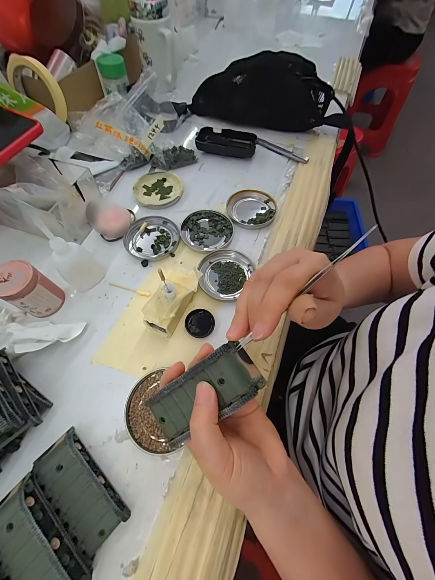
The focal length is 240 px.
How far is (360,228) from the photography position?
109.2cm

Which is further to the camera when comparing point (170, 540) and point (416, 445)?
point (170, 540)

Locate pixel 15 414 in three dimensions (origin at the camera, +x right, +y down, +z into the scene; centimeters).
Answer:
(-18.2, 11.2, 21.4)

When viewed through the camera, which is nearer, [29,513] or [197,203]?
[29,513]

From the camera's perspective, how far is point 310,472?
0.307 m

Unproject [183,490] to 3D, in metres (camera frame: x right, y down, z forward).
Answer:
(-0.032, 0.186, 0.220)

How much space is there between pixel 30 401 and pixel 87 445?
0.072 meters

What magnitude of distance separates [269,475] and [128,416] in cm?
14.7

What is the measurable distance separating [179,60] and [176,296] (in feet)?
2.242

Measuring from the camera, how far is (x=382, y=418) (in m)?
0.192

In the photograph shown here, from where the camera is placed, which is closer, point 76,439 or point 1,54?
point 76,439

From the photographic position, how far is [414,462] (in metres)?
0.162

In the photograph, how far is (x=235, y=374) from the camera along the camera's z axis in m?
0.179

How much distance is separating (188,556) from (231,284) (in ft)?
0.869

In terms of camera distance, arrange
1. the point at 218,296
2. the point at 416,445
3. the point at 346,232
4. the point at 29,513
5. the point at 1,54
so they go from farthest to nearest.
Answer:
1. the point at 346,232
2. the point at 1,54
3. the point at 218,296
4. the point at 29,513
5. the point at 416,445

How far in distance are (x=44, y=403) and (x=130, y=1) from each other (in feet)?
2.225

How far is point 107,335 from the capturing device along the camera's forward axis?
0.290 m

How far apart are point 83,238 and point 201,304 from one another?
209 mm

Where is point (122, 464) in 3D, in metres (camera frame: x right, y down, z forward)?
(-0.093, 0.171, 0.232)

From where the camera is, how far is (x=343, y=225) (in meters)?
1.064

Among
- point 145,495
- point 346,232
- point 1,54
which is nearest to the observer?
point 145,495

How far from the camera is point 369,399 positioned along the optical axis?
211 mm

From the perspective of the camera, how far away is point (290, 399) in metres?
0.368
